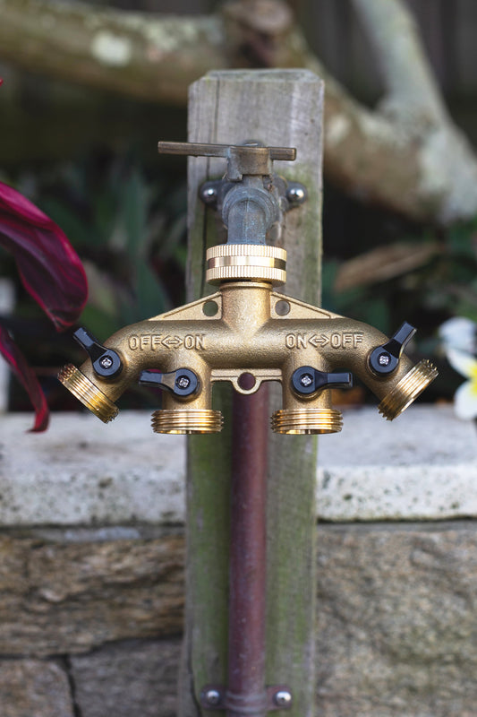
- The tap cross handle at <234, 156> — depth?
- 46.8 cm
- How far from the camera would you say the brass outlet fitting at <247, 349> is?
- 45.7 cm
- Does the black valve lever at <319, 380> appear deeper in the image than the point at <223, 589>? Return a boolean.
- false
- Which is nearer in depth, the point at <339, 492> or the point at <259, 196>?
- the point at <259, 196>
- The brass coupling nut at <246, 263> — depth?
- 44.8 cm
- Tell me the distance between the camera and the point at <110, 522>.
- 65.1 cm
